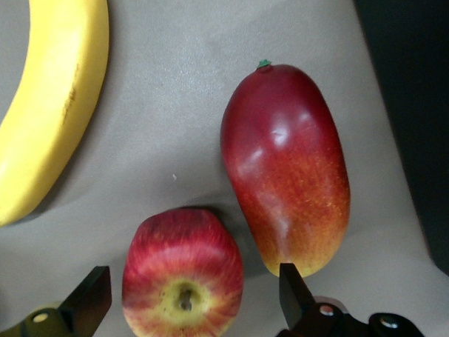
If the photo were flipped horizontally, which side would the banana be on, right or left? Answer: Right.
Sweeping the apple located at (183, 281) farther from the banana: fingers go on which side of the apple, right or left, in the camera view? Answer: Left.
